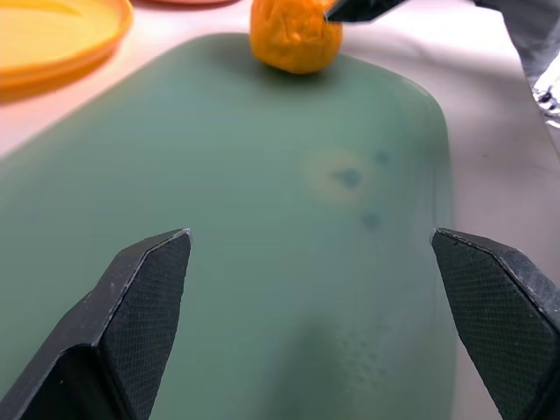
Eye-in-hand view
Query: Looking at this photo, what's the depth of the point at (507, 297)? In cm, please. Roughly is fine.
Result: 7 centimeters.
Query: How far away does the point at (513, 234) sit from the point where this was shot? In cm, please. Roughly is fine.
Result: 18 centimeters.
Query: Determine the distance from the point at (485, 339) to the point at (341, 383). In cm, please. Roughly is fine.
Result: 5 centimeters.
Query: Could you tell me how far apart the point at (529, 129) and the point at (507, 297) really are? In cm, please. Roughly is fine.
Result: 26 centimeters.
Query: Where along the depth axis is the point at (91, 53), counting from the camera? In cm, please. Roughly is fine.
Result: 22 centimeters.
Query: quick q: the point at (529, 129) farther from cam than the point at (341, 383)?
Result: Yes.
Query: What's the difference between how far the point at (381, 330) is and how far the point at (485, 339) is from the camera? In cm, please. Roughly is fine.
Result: 5 centimeters.
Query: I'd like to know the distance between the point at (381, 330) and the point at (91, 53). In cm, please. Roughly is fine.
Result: 24 centimeters.
